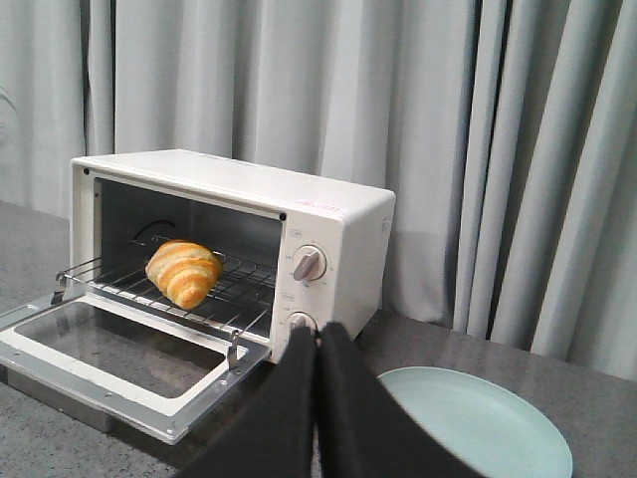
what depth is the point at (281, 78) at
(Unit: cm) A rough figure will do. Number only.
80
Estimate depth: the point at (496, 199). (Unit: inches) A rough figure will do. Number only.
28
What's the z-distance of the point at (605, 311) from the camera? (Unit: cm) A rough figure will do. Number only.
70
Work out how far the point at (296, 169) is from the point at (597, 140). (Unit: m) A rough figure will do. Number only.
0.45
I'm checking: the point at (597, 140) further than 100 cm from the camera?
no
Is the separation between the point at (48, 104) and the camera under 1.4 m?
yes
